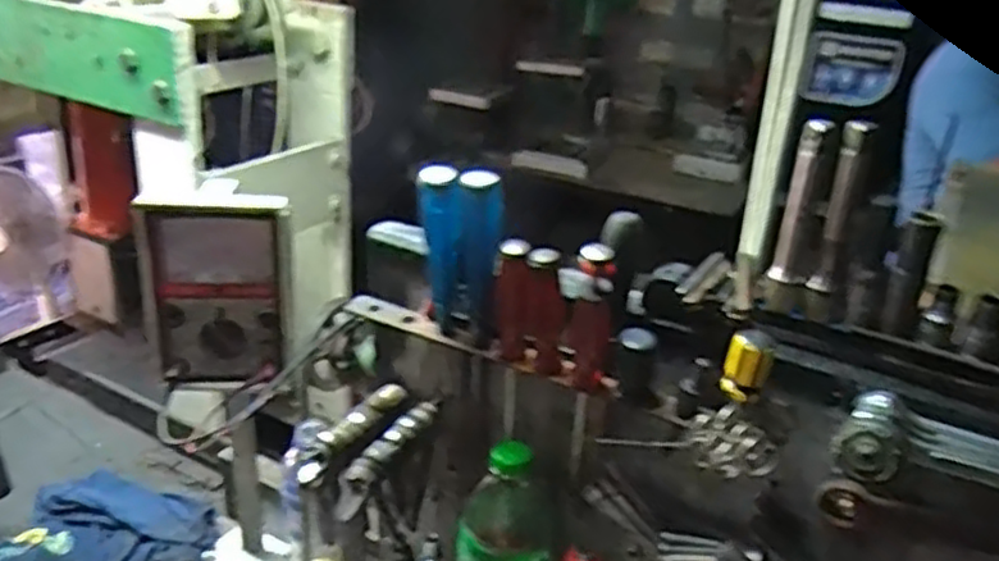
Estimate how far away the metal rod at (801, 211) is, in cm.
50.7
